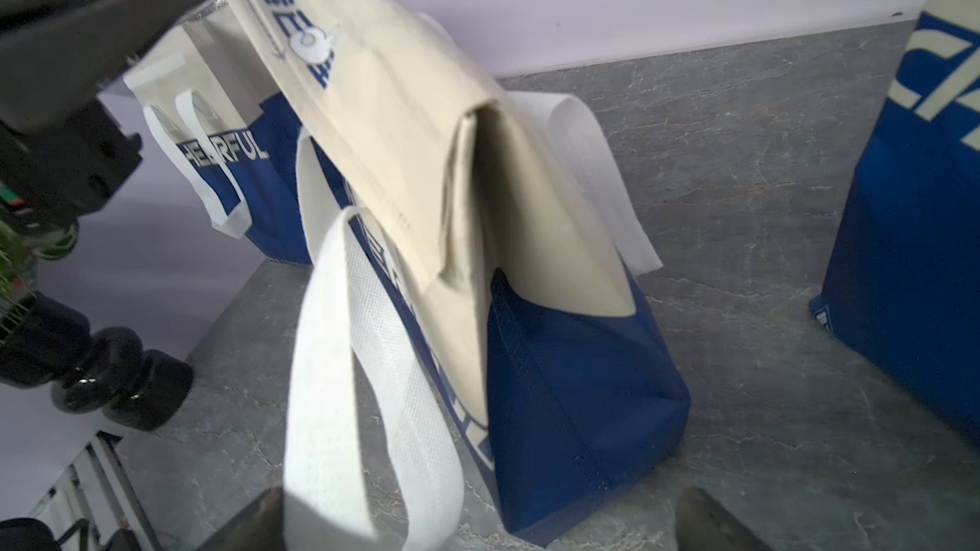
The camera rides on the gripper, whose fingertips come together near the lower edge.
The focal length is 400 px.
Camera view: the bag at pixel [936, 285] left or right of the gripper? Right, judging by the image.
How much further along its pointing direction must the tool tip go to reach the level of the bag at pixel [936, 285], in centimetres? 9.1 centimetres.
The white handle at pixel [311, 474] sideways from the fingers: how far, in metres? 0.038 metres left.
